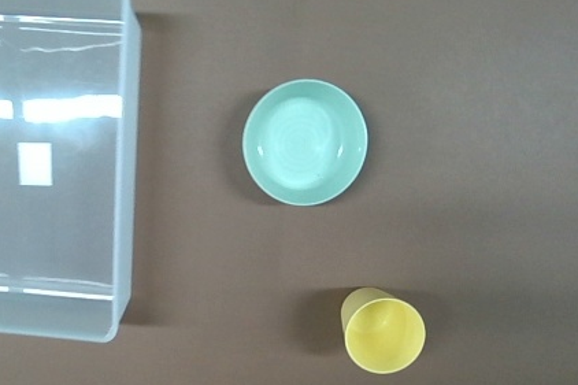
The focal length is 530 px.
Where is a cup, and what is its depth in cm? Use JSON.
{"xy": [384, 330], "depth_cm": 57.8}
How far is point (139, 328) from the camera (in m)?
0.61
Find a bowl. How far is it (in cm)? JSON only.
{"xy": [306, 141], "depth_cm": 55.6}
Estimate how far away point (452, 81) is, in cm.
53.6
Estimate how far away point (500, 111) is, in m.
0.54
